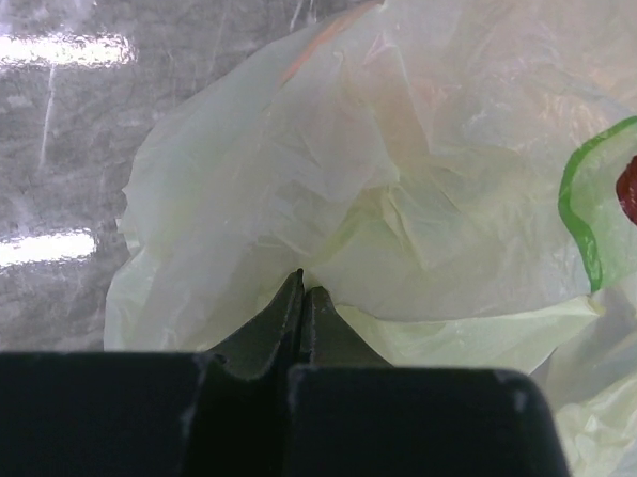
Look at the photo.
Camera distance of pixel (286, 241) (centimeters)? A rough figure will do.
Roughly 15 centimeters.
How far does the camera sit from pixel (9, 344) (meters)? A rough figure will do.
Roughly 0.22 meters from the viewpoint.
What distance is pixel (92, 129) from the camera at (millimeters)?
203 millimeters, roughly.
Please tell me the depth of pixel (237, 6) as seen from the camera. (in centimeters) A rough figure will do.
The depth is 21 centimeters.
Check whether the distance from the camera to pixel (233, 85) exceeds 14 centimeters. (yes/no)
Yes
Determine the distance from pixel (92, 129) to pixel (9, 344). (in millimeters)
The distance is about 119 millimeters.
